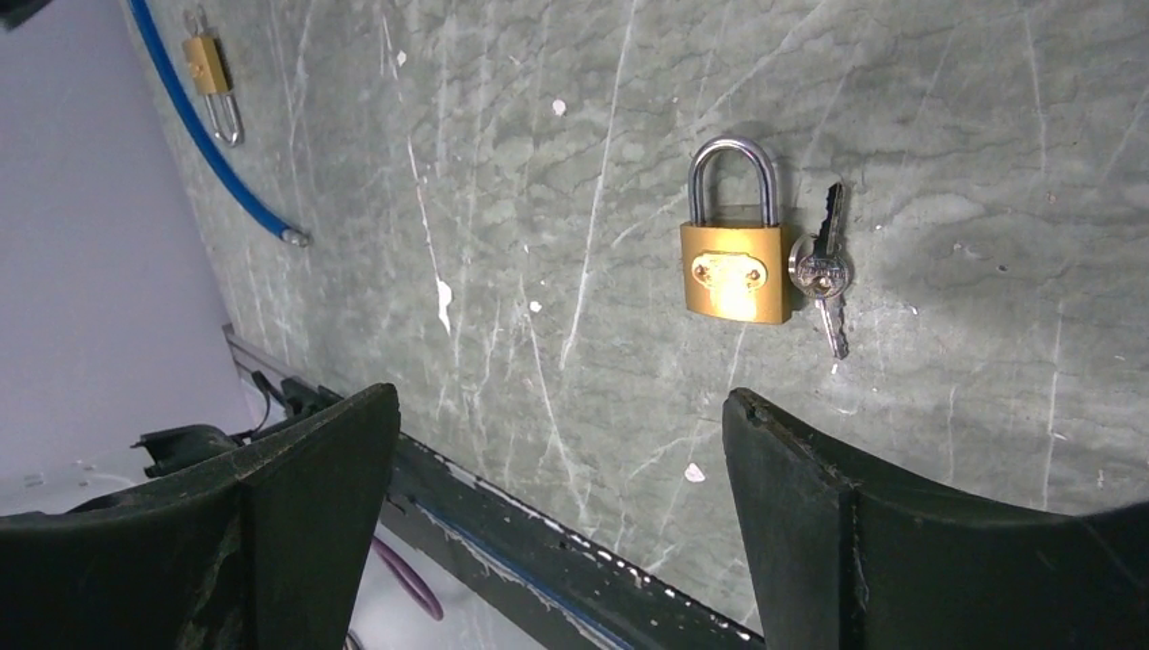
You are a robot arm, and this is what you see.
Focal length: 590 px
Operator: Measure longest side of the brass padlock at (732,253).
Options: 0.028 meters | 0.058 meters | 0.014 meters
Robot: 0.058 meters
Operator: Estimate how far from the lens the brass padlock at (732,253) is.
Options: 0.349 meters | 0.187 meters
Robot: 0.187 meters
